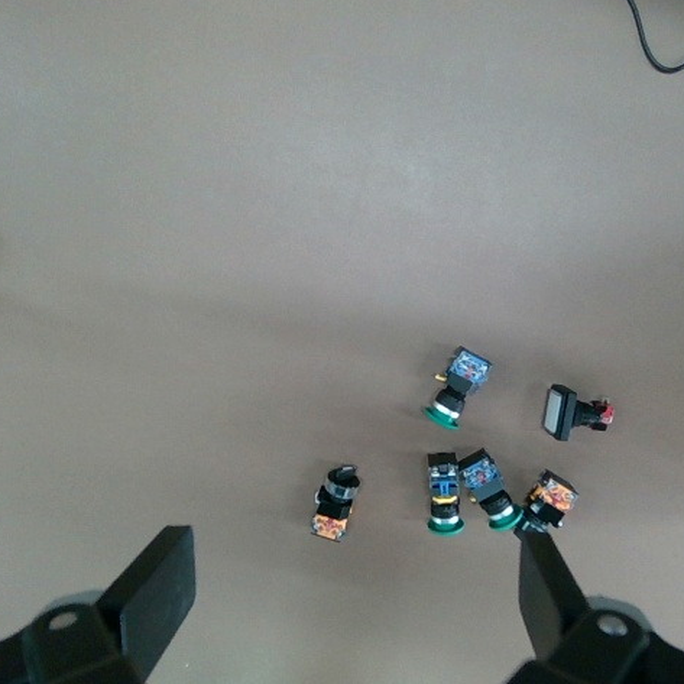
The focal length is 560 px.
L/R offset to the green-capped push buttons at (x=486, y=479) from the tips? [inches] Say it as you would aloud. -> Right four inches
How far to go forward till I'm level with the green-capped push buttons at (x=486, y=479)? [inches] Say it as you would aloud. -> Fifteen inches
